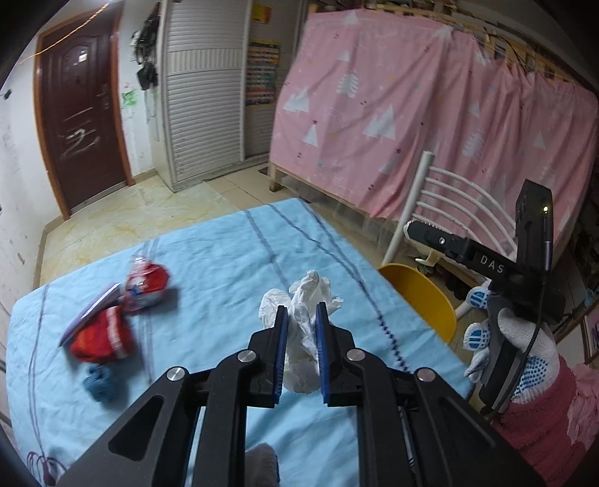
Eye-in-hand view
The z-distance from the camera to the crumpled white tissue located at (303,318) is 119 mm.
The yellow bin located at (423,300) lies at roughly 458 mm from the camera.
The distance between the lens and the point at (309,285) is 138 mm.
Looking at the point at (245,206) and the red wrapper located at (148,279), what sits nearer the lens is the red wrapper located at (148,279).
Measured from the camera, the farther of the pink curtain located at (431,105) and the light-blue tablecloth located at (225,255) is the pink curtain.
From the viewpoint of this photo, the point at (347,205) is 1402 mm away.
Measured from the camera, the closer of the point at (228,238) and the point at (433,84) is the point at (228,238).
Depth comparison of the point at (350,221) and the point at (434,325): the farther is the point at (350,221).
